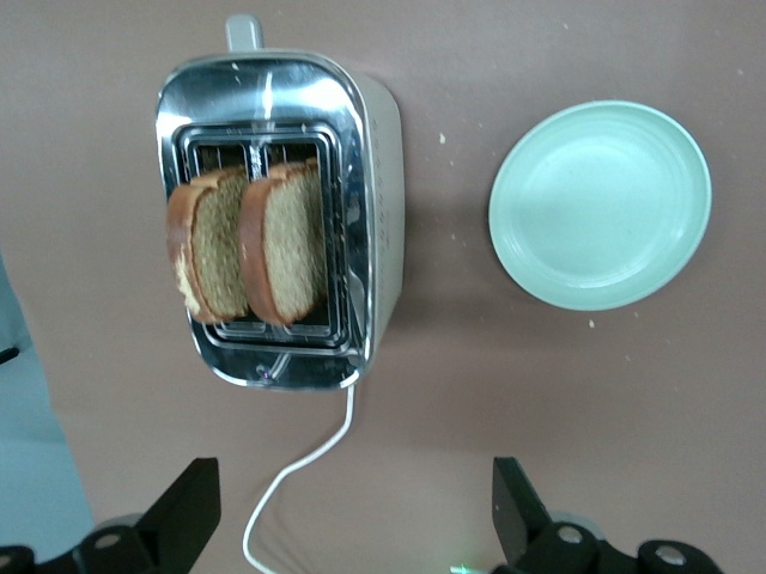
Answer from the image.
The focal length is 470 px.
From the camera's view, is it false that the slice at x=204, y=208 is to the right of the gripper?
Answer: yes
Would rotating the camera to the right push the slice at x=204, y=208 further from the centre of view?
Answer: yes
